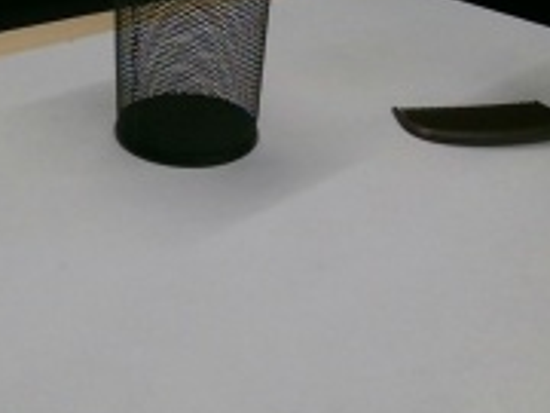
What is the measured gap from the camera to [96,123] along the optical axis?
390 mm

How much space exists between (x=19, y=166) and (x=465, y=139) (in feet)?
0.86

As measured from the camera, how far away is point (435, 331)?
0.27 metres

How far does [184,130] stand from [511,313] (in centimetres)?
18.1

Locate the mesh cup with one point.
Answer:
(190, 50)

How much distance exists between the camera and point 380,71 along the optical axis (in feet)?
1.67

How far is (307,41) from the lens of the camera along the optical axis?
0.55 metres

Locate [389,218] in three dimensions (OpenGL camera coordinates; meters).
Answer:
(0.057, -0.006, -0.339)

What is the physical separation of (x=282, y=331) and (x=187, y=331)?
3.7cm

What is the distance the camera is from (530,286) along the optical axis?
30.4cm

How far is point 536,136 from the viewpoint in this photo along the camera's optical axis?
16.94 inches

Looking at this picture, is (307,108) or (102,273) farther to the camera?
(307,108)

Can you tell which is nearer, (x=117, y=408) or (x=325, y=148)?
(x=117, y=408)

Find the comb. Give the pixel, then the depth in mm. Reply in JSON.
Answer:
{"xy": [487, 123], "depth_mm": 432}

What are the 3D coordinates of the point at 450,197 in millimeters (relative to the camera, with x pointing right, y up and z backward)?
(93, 5, -363)

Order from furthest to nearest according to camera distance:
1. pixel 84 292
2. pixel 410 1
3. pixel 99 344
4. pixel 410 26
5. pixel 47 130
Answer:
pixel 410 1 → pixel 410 26 → pixel 47 130 → pixel 84 292 → pixel 99 344

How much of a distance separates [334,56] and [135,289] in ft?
1.03

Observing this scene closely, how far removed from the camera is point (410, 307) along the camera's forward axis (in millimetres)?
282

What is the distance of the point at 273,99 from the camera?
0.45 metres
